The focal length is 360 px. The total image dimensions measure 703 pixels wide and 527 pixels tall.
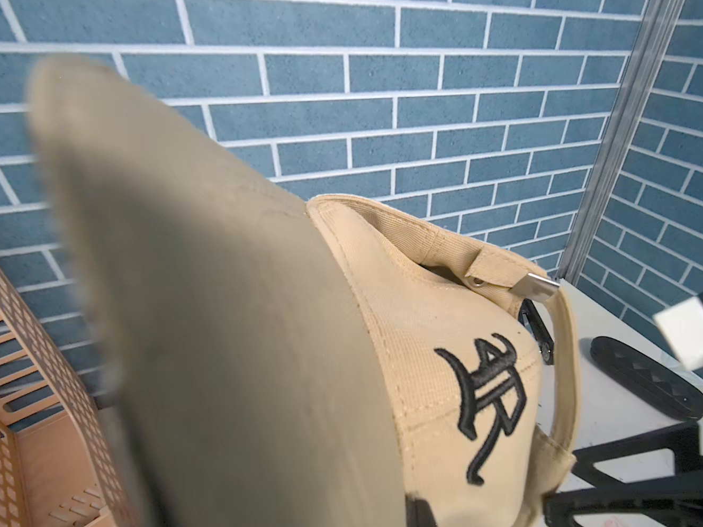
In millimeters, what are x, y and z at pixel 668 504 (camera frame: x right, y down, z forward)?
(154, 109, 142)

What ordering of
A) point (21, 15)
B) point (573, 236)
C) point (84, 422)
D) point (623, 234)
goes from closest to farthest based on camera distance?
point (21, 15) < point (84, 422) < point (623, 234) < point (573, 236)

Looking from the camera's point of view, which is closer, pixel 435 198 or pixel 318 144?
pixel 318 144

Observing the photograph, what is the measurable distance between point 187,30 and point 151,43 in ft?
0.109

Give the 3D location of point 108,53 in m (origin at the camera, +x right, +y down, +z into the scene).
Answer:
(-0.204, -0.167, 0.361)

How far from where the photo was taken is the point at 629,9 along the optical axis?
49.2cm

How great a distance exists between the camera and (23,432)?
0.479m

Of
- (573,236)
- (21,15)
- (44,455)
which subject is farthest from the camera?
(573,236)

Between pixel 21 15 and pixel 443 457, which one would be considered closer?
pixel 443 457

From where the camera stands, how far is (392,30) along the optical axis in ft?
1.382

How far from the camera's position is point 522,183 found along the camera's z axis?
0.580 m

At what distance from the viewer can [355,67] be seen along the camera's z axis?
42.7 centimetres

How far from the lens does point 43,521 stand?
0.393 meters

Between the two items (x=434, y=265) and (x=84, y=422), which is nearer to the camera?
(x=434, y=265)

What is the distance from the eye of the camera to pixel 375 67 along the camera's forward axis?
0.433m

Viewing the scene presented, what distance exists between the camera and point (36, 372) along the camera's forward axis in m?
0.462

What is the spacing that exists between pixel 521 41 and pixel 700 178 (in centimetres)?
32.6

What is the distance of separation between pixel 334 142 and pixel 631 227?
1.745 ft

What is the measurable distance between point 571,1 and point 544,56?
6.1 centimetres

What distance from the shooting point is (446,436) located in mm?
93

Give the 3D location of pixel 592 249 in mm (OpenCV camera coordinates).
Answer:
(480, -26, 652)

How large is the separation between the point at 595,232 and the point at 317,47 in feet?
1.898

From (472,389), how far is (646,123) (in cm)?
66.0
